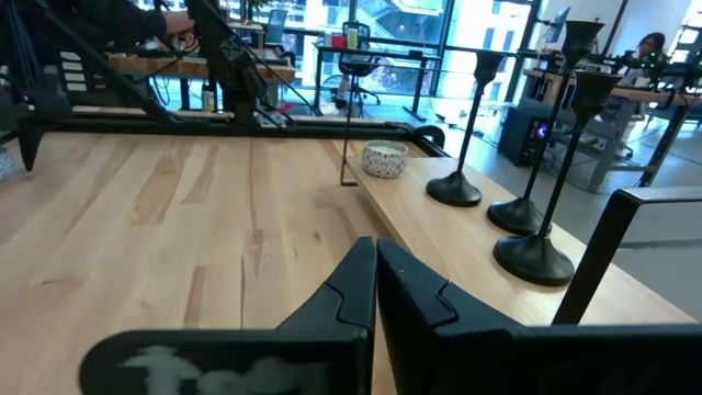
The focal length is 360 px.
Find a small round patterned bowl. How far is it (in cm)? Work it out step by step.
Position in the image: (384, 153)
Edge pixels: (362, 159), (406, 159)
Apparent span = 406 - 362 = 44 px
Physical span ~ 5.8 cm
Distance from the camera = focal length * physical span / apparent span = 360 * 5.8 / 44 = 47.5 cm
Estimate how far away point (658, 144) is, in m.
2.994
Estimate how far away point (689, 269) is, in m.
2.006
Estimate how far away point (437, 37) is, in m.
4.007
